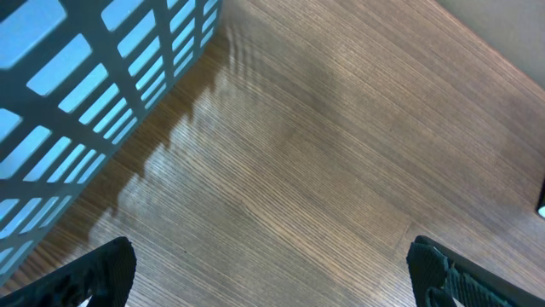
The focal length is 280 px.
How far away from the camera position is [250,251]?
26.5 cm

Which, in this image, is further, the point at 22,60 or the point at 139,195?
the point at 139,195

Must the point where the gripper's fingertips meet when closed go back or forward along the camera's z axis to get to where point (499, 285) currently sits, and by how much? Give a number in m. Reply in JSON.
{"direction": "back", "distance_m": 0.032}

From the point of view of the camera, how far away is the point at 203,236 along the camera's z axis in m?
0.259

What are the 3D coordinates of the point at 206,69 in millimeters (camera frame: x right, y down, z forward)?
(-71, -90, 293)

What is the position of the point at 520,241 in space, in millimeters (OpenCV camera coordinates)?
(297, 105, 329)

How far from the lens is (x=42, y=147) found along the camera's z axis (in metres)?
0.126

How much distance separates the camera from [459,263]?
0.072 metres

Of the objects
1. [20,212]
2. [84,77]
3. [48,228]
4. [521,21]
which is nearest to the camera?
[84,77]

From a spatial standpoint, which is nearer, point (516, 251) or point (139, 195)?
point (139, 195)

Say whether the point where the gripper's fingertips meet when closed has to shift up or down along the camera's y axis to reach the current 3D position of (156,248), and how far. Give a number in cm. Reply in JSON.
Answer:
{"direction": "down", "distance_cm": 5.1}

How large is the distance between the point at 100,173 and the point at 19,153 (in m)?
0.148

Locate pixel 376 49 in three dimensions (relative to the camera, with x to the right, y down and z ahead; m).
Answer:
(0.129, -0.131, 0.343)

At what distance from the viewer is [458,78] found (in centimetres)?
36.0

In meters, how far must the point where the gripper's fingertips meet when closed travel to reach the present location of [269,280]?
0.188

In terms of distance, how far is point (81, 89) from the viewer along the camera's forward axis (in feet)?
0.410

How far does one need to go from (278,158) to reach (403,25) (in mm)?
249

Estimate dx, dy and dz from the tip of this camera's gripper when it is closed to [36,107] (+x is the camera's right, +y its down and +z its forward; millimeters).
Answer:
(-91, -52, 11)

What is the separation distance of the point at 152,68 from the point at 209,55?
0.410ft

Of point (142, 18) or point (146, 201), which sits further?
point (146, 201)

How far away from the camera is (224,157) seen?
27.8 centimetres

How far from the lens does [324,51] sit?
32.7 cm

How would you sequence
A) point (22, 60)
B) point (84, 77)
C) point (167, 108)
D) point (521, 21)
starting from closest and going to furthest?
1. point (22, 60)
2. point (84, 77)
3. point (167, 108)
4. point (521, 21)

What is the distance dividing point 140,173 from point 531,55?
51.1cm

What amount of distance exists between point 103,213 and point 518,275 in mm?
452

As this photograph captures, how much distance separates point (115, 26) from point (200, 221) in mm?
186

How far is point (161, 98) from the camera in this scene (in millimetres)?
252
